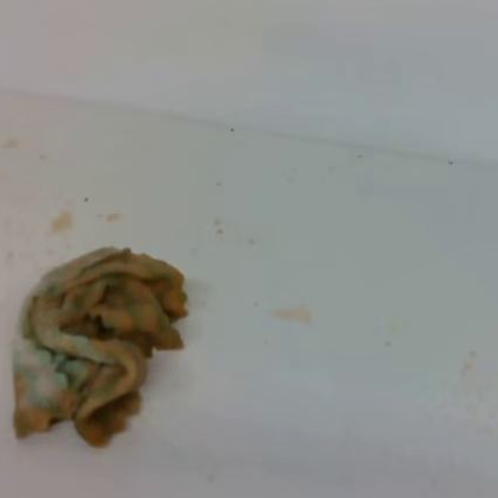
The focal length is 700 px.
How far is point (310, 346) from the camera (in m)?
0.393
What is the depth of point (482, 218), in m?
0.528
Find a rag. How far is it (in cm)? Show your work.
Position in the image: (91, 344)
Edges: (16, 335), (152, 352)
Size in pixels = √((152 - 16)² + (352 - 335)²) = 137 px
Real size ≈ 6.6 cm
Distance = focal length · real size / size in pixels = 700 · 6.6 / 137 = 33.7 cm
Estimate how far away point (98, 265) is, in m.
0.364
